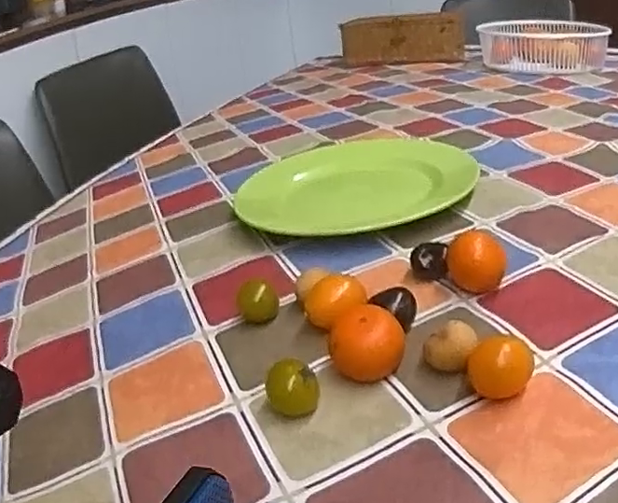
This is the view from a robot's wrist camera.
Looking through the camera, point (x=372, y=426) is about 27.0 centimeters away.
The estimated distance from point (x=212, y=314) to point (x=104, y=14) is 127.4 centimeters.
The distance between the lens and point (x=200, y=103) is 177.8 centimeters.
